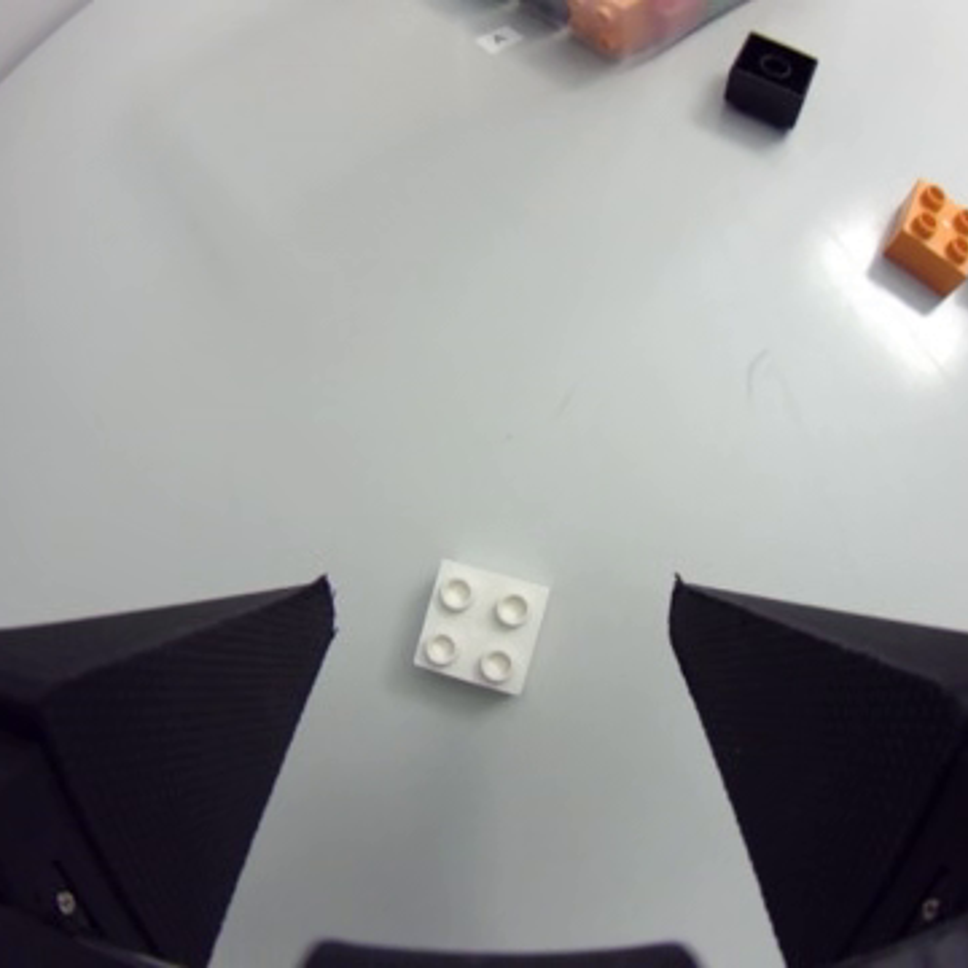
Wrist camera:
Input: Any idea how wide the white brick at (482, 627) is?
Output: ~3.2 centimeters.
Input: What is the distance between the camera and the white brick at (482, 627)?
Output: ~16.5 centimeters.
